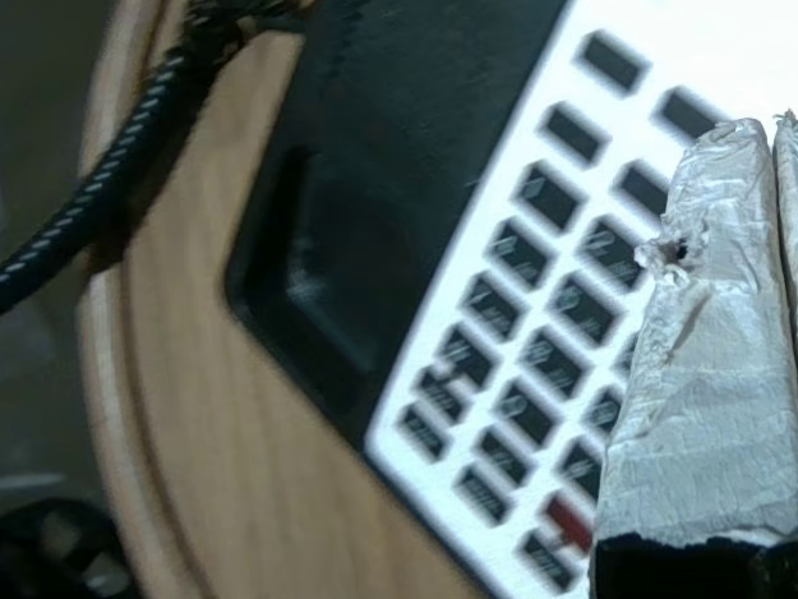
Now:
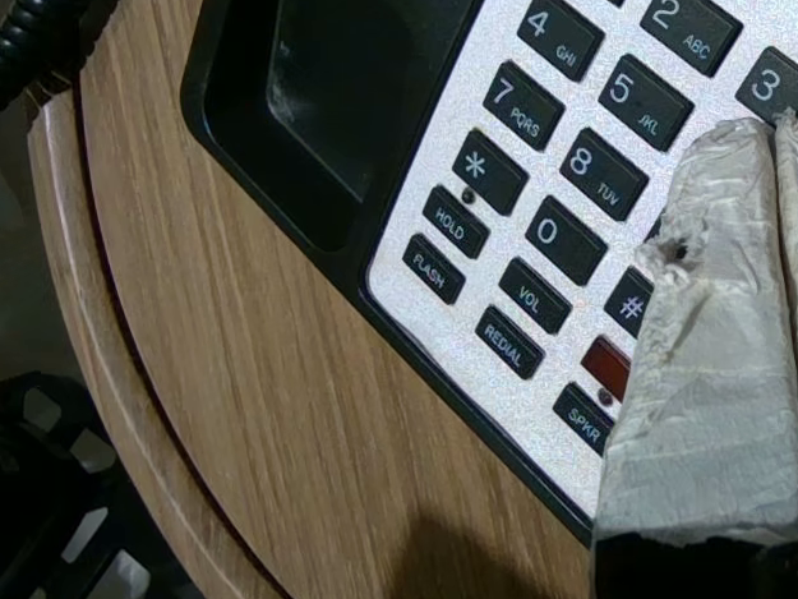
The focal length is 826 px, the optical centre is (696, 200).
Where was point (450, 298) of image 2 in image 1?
[438, 456]
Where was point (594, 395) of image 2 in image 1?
[555, 538]
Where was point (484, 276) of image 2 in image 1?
[466, 440]
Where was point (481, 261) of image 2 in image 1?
[464, 427]
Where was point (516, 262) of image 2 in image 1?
[491, 429]
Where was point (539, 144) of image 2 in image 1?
[508, 337]
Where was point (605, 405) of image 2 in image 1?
[565, 546]
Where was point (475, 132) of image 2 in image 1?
[459, 325]
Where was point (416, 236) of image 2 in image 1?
[413, 405]
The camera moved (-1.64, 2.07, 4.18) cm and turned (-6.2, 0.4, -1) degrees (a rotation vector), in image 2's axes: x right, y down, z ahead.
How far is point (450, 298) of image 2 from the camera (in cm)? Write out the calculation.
In image 1: (438, 456)
Lens distortion: small
With the camera's turn undone = (438, 456) rotated by (6.2, -0.4, 1) degrees = (435, 357)
Shift in y = 357 - 298 = 59 px
Pixels from centre = 357 - 200 = 157 px
Depth = (focal length * move down - pixels from centre * move ahead) / shift = (826 * 2.07 - 157 * 4.18) / 59 = (1709.82 - 656.26) / 59 = 1053.56 / 59 = 17.9 cm
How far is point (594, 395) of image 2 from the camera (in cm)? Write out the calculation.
In image 1: (555, 538)
Lens distortion: small
With the camera's turn undone = (555, 538) rotated by (6.2, -0.4, 1) degrees = (549, 436)
Shift in x = 549 - 594 = -45 px
Pixels from centre = 549 - 696 = -147 px
Depth = (focal length * move right - pixels from centre * move ahead) / shift = (826 * (-1.64) - (-147) * 4.18) / (-45) = (-1354.64 - (-614.46)) / (-45) = -740.18 / (-45) = 16.4 cm
